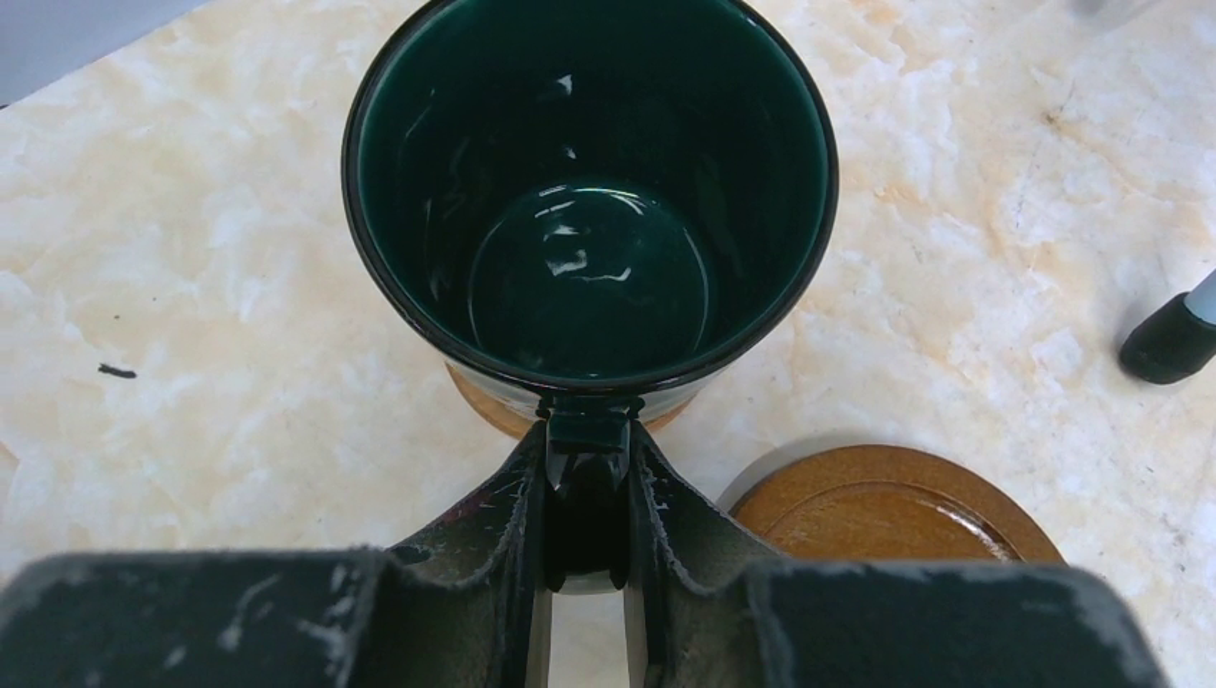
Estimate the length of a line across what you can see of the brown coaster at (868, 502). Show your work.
Real size ≈ 7.9 cm
Edge pixels: (740, 501), (1016, 505)
Apparent size = √((1016 − 740)² + (505 − 501)²) = 276 px
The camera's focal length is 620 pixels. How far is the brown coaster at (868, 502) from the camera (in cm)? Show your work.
Distance = focal length × real size / apparent size = 620 × 7.9 / 276 = 17.7 cm
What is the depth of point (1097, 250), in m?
0.213
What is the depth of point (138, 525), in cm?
17.8
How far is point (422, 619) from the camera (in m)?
0.040
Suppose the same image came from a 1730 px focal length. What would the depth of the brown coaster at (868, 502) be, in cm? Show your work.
Distance = focal length × real size / apparent size = 1730 × 7.9 / 276 = 49.5 cm
